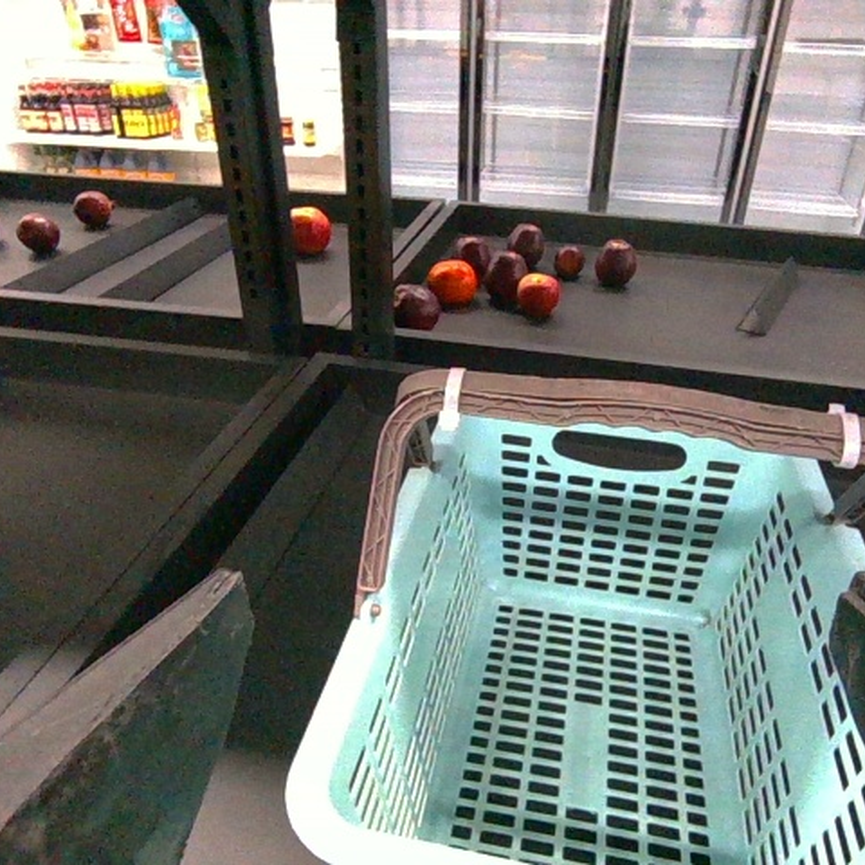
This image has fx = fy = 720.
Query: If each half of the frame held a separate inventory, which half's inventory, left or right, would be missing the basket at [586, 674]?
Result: left
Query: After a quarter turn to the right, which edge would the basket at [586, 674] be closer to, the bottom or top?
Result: bottom
